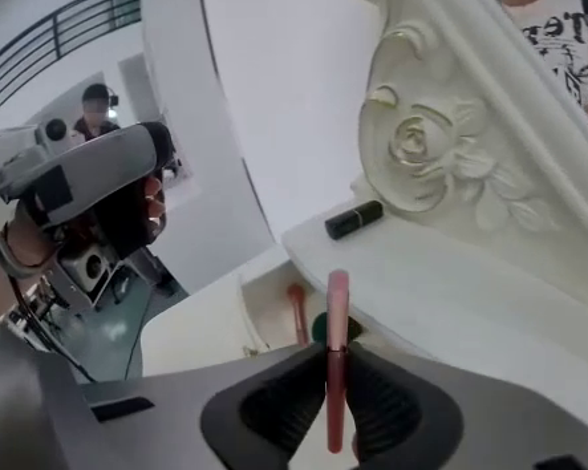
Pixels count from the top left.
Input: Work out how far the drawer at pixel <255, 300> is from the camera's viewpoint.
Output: 24.8 centimetres.
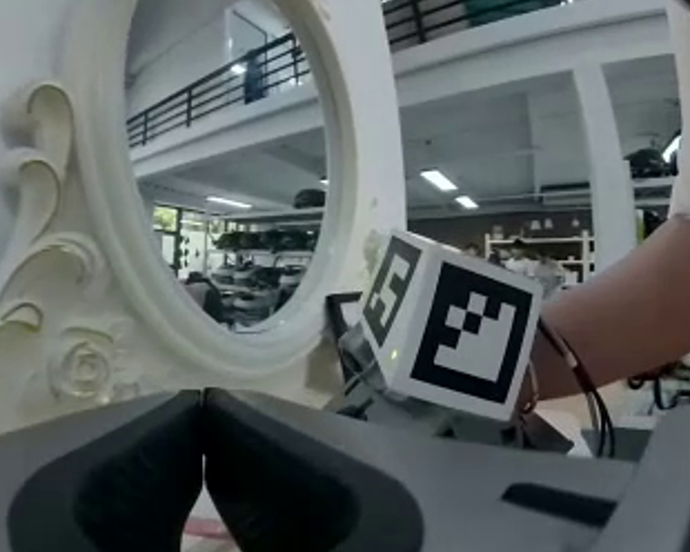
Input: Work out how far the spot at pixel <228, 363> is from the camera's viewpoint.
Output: 35.5 centimetres.
